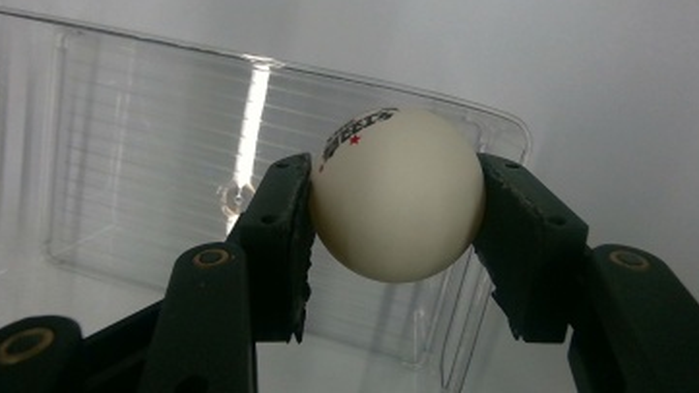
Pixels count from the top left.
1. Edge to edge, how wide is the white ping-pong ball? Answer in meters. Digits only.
0.04
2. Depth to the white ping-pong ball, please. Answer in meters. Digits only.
0.08
